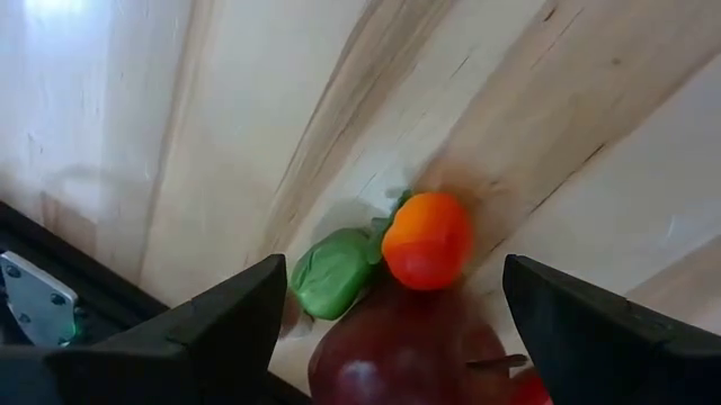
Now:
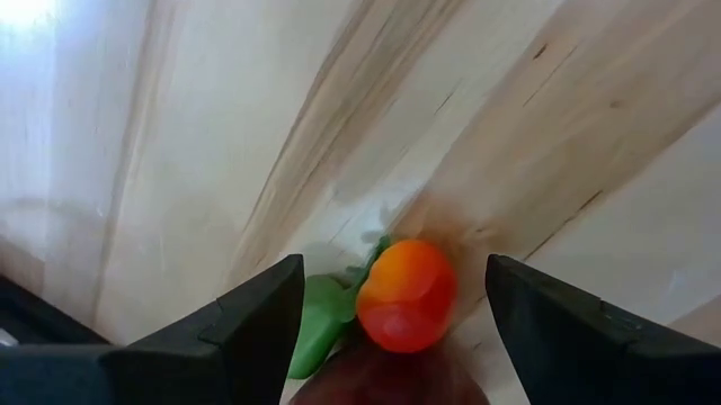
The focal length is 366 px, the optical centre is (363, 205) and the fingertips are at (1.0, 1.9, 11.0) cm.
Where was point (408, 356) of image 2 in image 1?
[427, 292]
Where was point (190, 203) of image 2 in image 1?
[229, 166]
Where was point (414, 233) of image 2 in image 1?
[433, 187]
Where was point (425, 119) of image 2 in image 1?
[443, 81]
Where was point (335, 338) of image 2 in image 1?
[364, 278]
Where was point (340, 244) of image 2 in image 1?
[366, 199]
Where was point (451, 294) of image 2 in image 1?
[466, 240]
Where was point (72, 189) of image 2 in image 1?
[123, 155]
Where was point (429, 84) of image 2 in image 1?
[448, 48]
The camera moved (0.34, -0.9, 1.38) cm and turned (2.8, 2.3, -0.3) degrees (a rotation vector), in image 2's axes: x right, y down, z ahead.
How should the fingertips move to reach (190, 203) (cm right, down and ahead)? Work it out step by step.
Match in image 1: (229, 166)
Lens distortion: small
Corrected for the turn = (229, 166) rotated by (-2.8, -2.3, 0.3) degrees = (213, 183)
Parallax in x = 213 − 190 = 23 px
Pixels from centre = 213 − 363 = -150 px
Depth = (focal length × move right − pixels from centre × move ahead) / parallax = (366 × 0.34 − (-150) × 1.38) / 23 = (124.44 − (-207)) / 23 = 331.44 / 23 = 14.4 cm
Right of the camera = (x − centre x) × depth / focal length = (190 − 363) × 14.4 / 366 = -6.8 cm
Down from the camera = (y − centre y) × depth / focal length = (203 − 205) × 14.4 / 366 = -0.1 cm
From the fingertips = (right, down, depth) − fingertips = (-6.8, -0.1, 14.4) − (1.0, 1.9, 11.0) = (-7.8, -2.0, 3.4) cm
Between the fingers? no
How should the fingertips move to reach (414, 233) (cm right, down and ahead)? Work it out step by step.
Match in image 1: (433, 187)
Lens distortion: small
Corrected for the turn = (433, 187) rotated by (-2.8, -2.3, 0.3) degrees = (418, 205)
Parallax in y = 205 − 233 = -28 px
Pixels from centre = 205 − 205 = 0 px
Depth = (focal length × move down − pixels from centre × move ahead) / parallax = (366 × (-0.9) − 0 × 1.38) / (-28) = (-329.4 − 0) / (-28) = -329.4 / (-28) = 11.8 cm
Right of the camera = (x − centre x) × depth / focal length = (414 − 363) × 11.8 / 366 = 1.6 cm
Down from the camera = (y − centre y) × depth / focal length = (233 − 205) × 11.8 / 366 = 0.9 cm
From the fingertips = (right, down, depth) − fingertips = (1.6, 0.9, 11.8) − (1.0, 1.9, 11.0) = (0.6, -1.0, 0.8) cm
Between the fingers? maybe
